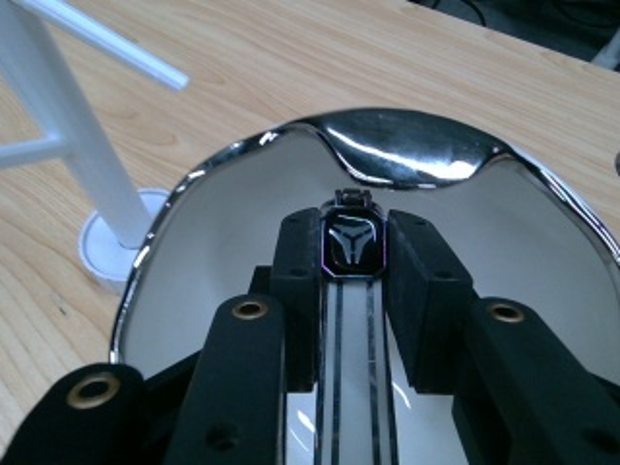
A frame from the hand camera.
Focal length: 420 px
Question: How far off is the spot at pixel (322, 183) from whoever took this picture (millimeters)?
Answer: 106 mm.

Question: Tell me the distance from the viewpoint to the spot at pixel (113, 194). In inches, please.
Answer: 7.3 in.

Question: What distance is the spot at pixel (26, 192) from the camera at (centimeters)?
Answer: 25.6 cm.

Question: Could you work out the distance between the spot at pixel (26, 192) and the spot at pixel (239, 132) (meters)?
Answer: 0.133 m.

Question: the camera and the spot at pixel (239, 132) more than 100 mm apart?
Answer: Yes.

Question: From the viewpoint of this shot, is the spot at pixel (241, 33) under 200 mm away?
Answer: No.

